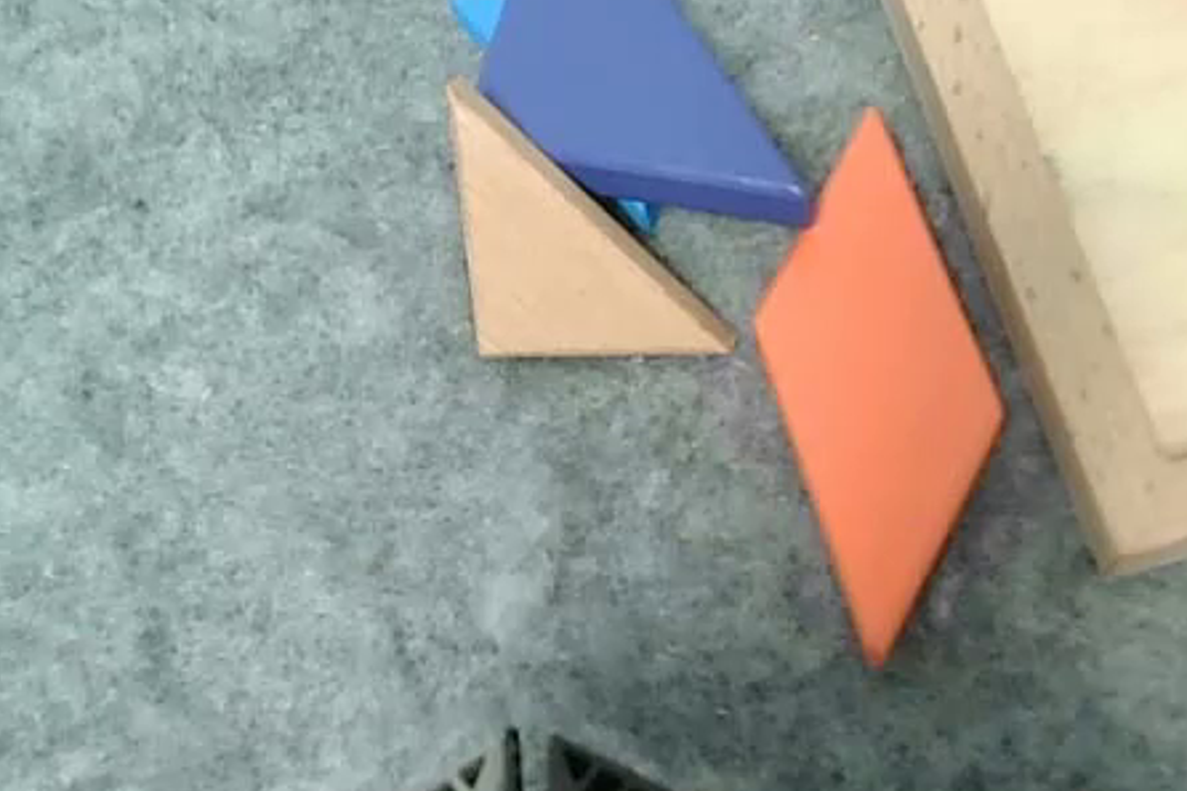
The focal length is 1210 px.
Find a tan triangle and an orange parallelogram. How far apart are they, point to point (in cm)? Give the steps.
Tan triangle: pixel (557, 270), depth ≈ 14.7 cm
Orange parallelogram: pixel (876, 416), depth ≈ 14.0 cm
Difference in the image plane ≈ 4.2 cm
Depth difference = 14.7 - 14.0 = 0.7 cm
Distance = √(difference in the image plane² + depth difference²) = √(4.2² + 0.7²) = 4.3 cm
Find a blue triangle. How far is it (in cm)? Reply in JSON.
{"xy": [624, 70], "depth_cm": 15.6}
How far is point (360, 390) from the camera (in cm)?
15.7
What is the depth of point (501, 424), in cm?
15.4
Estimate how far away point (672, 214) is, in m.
0.160
